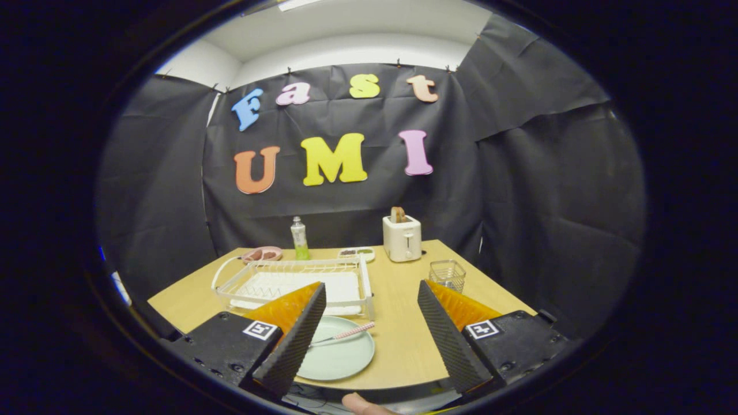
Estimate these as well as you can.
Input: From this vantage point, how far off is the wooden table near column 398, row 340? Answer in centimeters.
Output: approx. 26.4 cm
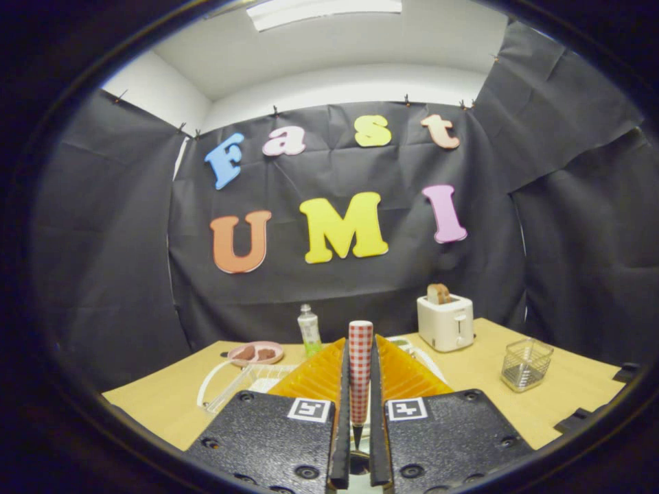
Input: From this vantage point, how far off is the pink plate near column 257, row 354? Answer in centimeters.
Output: approx. 70.3 cm
